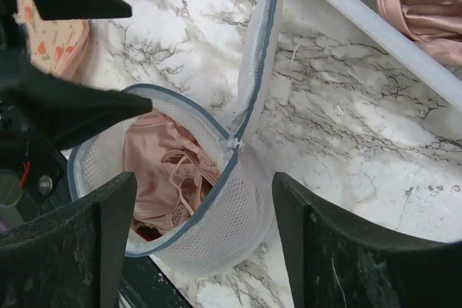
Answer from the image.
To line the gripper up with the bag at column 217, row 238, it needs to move 0.8 centimeters right.
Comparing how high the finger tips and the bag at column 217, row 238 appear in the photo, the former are higher.
